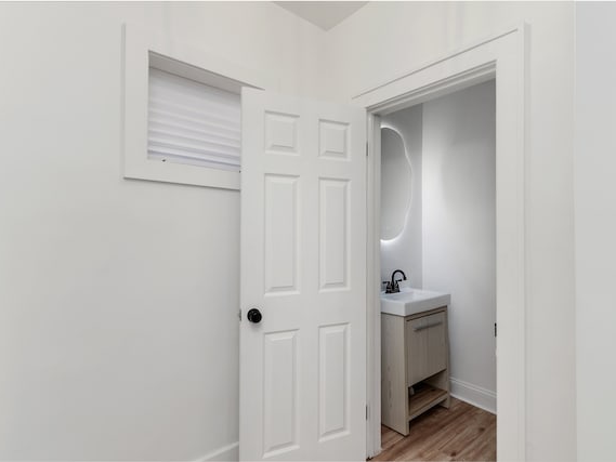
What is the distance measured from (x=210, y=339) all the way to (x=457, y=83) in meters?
1.78

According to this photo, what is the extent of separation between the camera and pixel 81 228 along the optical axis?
1.36 m

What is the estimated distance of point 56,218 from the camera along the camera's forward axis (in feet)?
4.27

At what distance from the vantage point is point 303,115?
1.75 m

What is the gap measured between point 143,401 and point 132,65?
1.53 meters

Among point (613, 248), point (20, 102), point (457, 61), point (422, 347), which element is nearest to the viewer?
point (613, 248)

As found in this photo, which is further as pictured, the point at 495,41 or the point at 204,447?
the point at 204,447

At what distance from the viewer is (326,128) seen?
1812mm

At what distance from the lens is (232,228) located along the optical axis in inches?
70.5

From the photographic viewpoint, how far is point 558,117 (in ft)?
4.03

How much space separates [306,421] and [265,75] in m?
1.93

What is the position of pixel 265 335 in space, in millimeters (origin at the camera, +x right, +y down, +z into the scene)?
(-211, 526, 1638)

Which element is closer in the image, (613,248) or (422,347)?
(613,248)

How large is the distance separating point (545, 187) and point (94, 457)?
2.13m

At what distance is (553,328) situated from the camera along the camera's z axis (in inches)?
48.7

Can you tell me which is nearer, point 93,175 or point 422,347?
point 93,175

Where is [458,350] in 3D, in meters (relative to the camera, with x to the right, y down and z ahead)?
(1.23, 0.98, 2.68)

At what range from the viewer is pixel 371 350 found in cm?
199

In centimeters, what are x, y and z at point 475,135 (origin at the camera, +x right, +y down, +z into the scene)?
(134, -76, 261)

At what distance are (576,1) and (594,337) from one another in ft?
1.39

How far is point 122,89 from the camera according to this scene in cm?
145

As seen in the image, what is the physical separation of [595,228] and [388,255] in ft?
8.23

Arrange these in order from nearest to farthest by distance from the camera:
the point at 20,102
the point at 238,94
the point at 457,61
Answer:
the point at 20,102, the point at 457,61, the point at 238,94
